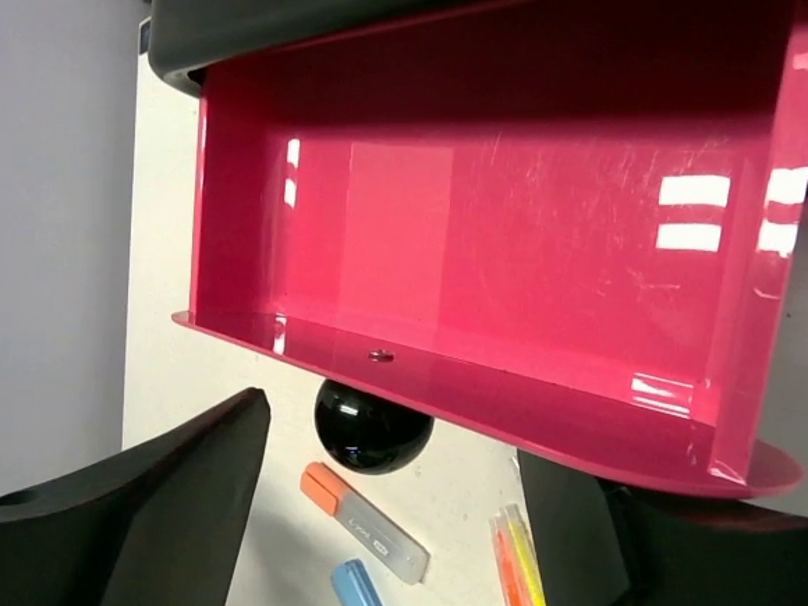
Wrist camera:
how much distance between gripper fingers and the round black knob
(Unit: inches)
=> 0.7 inches
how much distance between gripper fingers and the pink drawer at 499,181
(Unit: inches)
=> 2.5 inches
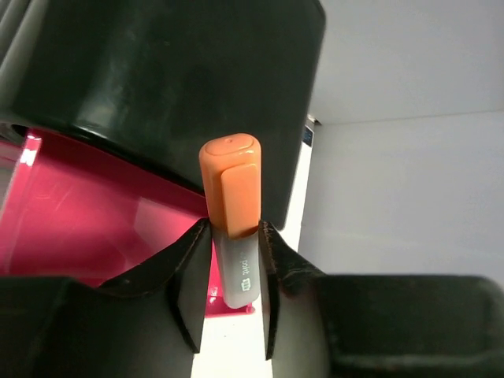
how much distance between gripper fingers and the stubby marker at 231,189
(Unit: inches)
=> 1.3 inches
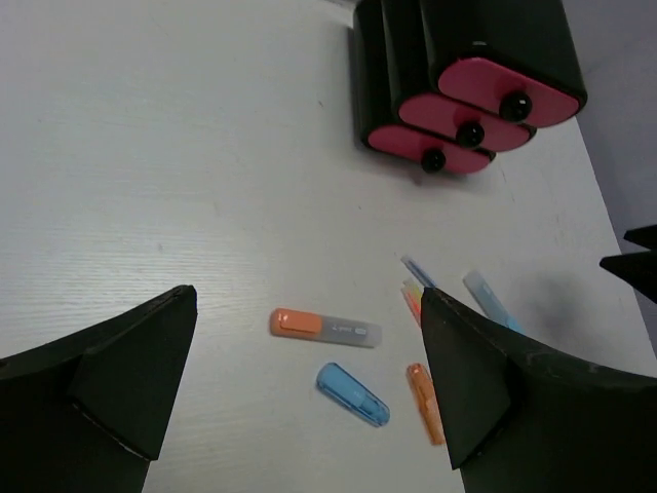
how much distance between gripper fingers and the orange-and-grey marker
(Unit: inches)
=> 9.8 inches
